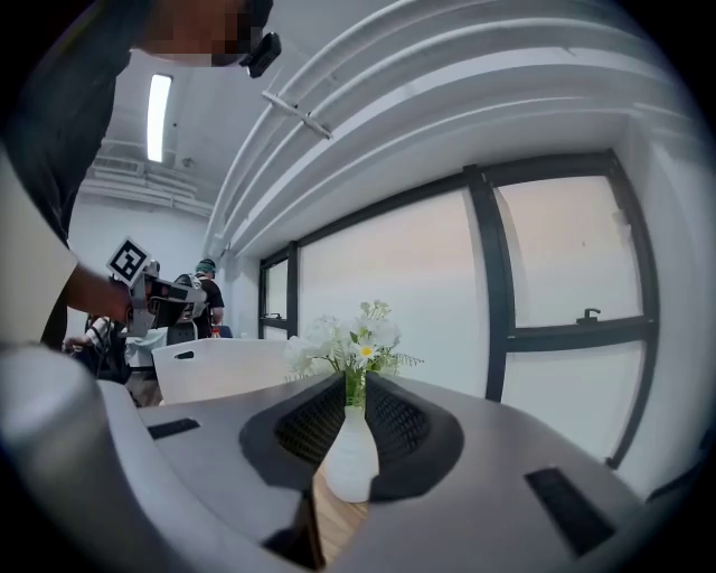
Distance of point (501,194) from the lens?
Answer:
0.629 m
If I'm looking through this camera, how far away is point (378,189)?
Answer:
0.945 m
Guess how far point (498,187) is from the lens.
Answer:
0.633 m
